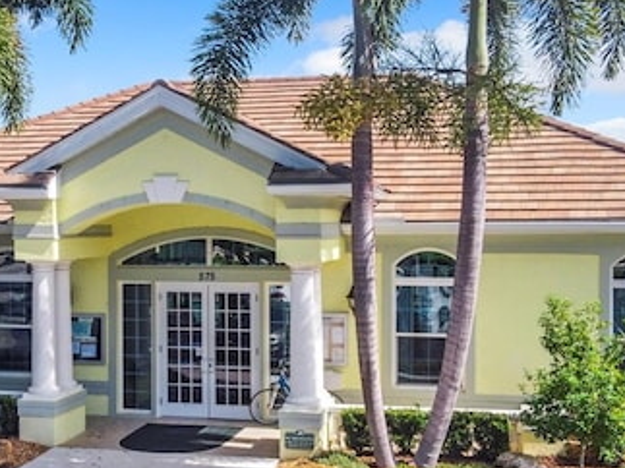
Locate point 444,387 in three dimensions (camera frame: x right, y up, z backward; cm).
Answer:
(170, -201, -1292)

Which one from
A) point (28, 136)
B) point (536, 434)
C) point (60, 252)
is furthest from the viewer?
point (28, 136)

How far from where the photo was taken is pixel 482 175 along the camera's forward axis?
42.0ft

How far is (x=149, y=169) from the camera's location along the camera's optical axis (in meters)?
14.7

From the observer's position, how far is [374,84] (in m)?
12.4

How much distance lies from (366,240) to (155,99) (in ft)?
13.2

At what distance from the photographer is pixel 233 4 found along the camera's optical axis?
13.2m

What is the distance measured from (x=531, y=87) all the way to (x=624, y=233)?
4404 mm

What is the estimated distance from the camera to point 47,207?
14948mm

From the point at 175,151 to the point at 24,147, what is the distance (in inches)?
234

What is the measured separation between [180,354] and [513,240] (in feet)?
19.7

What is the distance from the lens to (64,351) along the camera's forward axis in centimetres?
1541

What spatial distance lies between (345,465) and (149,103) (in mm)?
5951

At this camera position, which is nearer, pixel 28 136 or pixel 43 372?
pixel 43 372

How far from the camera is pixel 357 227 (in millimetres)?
12852

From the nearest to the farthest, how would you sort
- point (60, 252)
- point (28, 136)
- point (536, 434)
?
point (536, 434), point (60, 252), point (28, 136)

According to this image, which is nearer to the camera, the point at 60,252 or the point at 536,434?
the point at 536,434

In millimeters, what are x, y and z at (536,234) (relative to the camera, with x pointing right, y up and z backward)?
(3568, -27, -16170)

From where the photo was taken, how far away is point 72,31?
14318 mm

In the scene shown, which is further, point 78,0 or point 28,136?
point 28,136

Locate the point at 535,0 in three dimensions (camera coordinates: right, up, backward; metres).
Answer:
(2.90, 3.06, -13.45)

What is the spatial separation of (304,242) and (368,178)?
162 cm

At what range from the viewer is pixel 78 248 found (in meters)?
15.8
